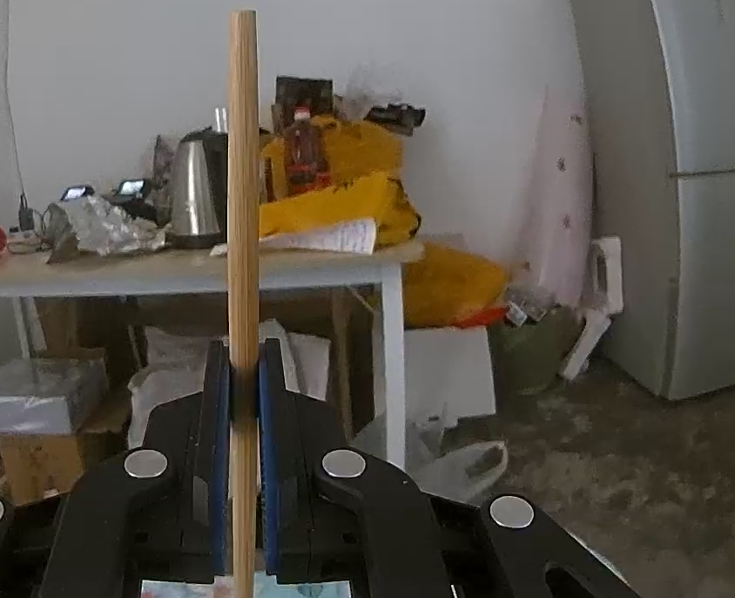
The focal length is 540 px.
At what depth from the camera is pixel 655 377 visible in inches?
65.87

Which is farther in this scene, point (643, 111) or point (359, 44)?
point (359, 44)

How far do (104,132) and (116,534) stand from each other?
226.6 cm

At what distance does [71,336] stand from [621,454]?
1740 millimetres

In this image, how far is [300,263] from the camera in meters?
0.757

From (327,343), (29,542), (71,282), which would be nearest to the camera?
(29,542)

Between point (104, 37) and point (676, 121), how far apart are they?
2.204 meters

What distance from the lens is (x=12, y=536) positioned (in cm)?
5.8

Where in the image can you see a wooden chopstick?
[242, 197]

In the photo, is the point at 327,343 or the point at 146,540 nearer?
the point at 146,540

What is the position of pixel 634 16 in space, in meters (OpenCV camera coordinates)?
(0.936, -0.862, 1.434)

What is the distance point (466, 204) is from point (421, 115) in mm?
399

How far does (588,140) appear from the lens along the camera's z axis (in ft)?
6.335

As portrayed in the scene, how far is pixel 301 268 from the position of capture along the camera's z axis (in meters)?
0.782

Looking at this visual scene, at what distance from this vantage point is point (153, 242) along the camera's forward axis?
3.008 ft

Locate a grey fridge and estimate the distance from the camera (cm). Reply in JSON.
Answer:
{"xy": [691, 145], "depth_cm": 140.3}

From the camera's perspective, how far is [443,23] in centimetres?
186.7

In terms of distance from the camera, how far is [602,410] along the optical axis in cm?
168.0

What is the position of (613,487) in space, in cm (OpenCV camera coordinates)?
(67.3, 50.8, 126.3)
